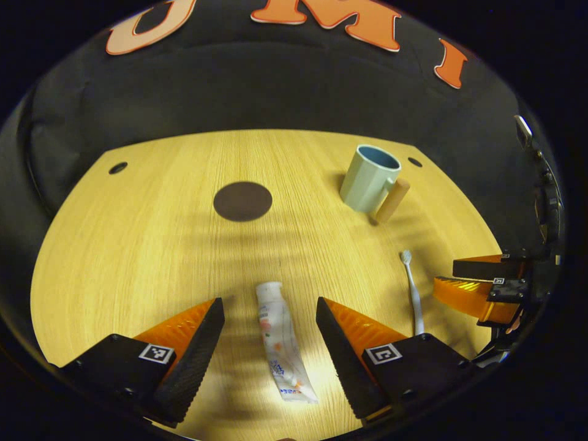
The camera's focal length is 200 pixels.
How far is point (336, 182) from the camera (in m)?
0.348
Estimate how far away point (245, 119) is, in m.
0.465
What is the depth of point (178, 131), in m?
0.458
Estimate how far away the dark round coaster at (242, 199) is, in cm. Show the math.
True size: about 9.2 cm
Edge pixels: (214, 201), (272, 201)
Apparent size = 272 - 214 = 58 px
Depth = focal length * true size / apparent size = 200 * 9.2 / 58 = 31.7 cm
